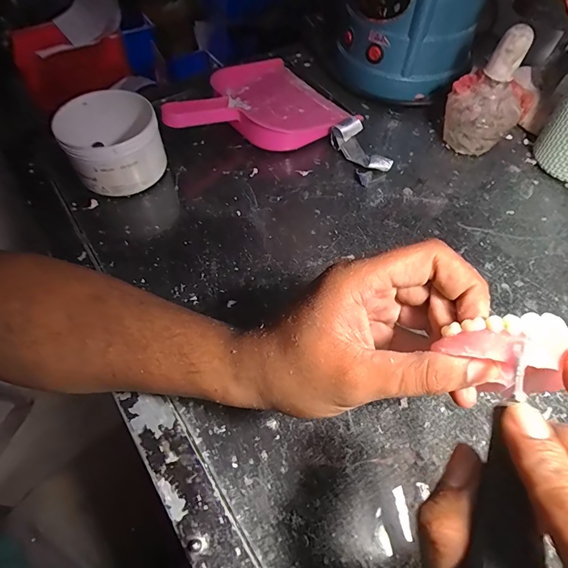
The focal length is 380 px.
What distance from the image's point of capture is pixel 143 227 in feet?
1.213

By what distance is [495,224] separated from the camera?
37.7 cm

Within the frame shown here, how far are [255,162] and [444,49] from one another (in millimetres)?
253

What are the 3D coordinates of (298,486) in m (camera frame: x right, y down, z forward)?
(0.009, 0.132, 0.247)

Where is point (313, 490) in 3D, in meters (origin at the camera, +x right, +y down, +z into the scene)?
(0.019, 0.134, 0.246)

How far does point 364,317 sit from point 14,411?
1.198 meters

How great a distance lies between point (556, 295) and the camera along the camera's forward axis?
0.333 meters

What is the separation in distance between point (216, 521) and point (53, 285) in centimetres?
18.4

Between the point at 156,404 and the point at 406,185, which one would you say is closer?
the point at 156,404

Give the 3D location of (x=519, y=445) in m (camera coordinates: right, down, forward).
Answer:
(0.078, 0.054, 0.126)

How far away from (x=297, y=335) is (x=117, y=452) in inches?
16.79

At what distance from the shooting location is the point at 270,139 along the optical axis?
1.383 ft

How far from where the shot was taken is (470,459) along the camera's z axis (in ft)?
0.472

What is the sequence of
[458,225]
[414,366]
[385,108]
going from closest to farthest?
[414,366] < [458,225] < [385,108]

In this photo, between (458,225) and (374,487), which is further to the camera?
(458,225)

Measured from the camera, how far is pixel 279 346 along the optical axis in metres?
0.195

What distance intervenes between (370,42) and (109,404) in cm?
109.6

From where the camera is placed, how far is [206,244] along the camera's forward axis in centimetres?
35.6

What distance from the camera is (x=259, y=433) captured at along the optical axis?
0.869ft

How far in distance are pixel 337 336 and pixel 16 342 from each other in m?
0.205

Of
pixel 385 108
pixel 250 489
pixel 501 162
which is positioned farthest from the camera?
pixel 385 108

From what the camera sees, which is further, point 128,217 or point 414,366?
point 128,217

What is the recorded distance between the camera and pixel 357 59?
467 mm
